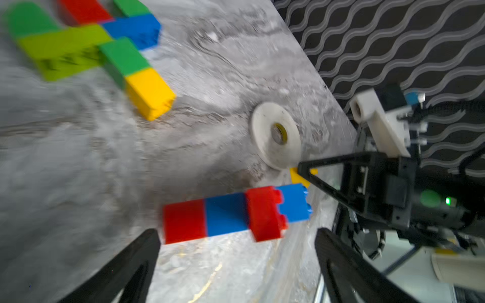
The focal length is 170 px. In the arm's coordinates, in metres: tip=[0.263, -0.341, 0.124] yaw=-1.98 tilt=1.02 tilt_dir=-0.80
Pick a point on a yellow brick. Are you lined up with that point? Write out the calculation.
Yellow brick: pixel (150, 94)
Going straight down, the gripper lands at: (195, 235)
Offset right in the image: about -0.061 m
Offset up in the image: about 0.125 m
Image right, in the arm's axes = (cos(yaw), sin(yaw)) = (cos(-1.98), sin(-1.98)) = (-0.398, -0.917)
Image up, in the arm's axes = (-sin(yaw), cos(yaw)) = (0.917, -0.398)
Move = offset right * image right + offset up * image up = -0.061 * (-0.398, -0.917) + 0.125 * (0.917, -0.398) = (0.139, 0.006) m
Goal = tip + move = (0.263, -0.341) + (0.139, 0.006) = (0.402, -0.335) m
Distance to move = sqrt(0.139^2 + 0.006^2) = 0.139 m
Lined up (within 0.02 m)? 0.139 >= 0.02, so no
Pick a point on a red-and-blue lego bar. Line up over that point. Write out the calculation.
Red-and-blue lego bar: pixel (261, 209)
Going straight down, the gripper lands at: (195, 235)
Offset right in the image: about 0.020 m
Offset up in the image: about 0.016 m
Image right, in the arm's axes = (cos(yaw), sin(yaw)) = (cos(-1.98), sin(-1.98)) = (-0.398, -0.917)
Image up, in the arm's axes = (-sin(yaw), cos(yaw)) = (0.917, -0.398)
Move = offset right * image right + offset up * image up = 0.020 * (-0.398, -0.917) + 0.016 * (0.917, -0.398) = (0.007, -0.025) m
Goal = tip + move = (0.263, -0.341) + (0.007, -0.025) = (0.270, -0.366) m
Distance to move = sqrt(0.007^2 + (-0.025)^2) = 0.026 m
Lined up before moving (within 0.02 m)? 0.026 >= 0.02, so no
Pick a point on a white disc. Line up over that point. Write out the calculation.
White disc: pixel (280, 154)
Going straight down, the gripper lands at: (195, 235)
Offset right in the image: about 0.147 m
Offset up in the image: about 0.114 m
Image right, in the arm's axes = (cos(yaw), sin(yaw)) = (cos(-1.98), sin(-1.98)) = (-0.398, -0.917)
Image up, in the arm's axes = (-sin(yaw), cos(yaw)) = (0.917, -0.398)
Move = offset right * image right + offset up * image up = 0.147 * (-0.398, -0.917) + 0.114 * (0.917, -0.398) = (0.046, -0.180) m
Goal = tip + move = (0.263, -0.341) + (0.046, -0.180) = (0.309, -0.521) m
Distance to move = sqrt(0.046^2 + (-0.180)^2) = 0.186 m
Lined up before moving (within 0.02 m)? 0.186 >= 0.02, so no
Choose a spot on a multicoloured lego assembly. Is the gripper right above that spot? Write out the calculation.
Multicoloured lego assembly: pixel (105, 41)
Going straight down, the gripper lands at: (195, 235)
Offset right in the image: about -0.111 m
Offset up in the image: about 0.165 m
Image right, in the arm's axes = (cos(yaw), sin(yaw)) = (cos(-1.98), sin(-1.98)) = (-0.398, -0.917)
Image up, in the arm's axes = (-sin(yaw), cos(yaw)) = (0.917, -0.398)
Move = offset right * image right + offset up * image up = -0.111 * (-0.398, -0.917) + 0.165 * (0.917, -0.398) = (0.195, 0.036) m
Goal = tip + move = (0.263, -0.341) + (0.195, 0.036) = (0.458, -0.305) m
Distance to move = sqrt(0.195^2 + 0.036^2) = 0.198 m
Lined up (within 0.02 m)? 0.198 >= 0.02, so no
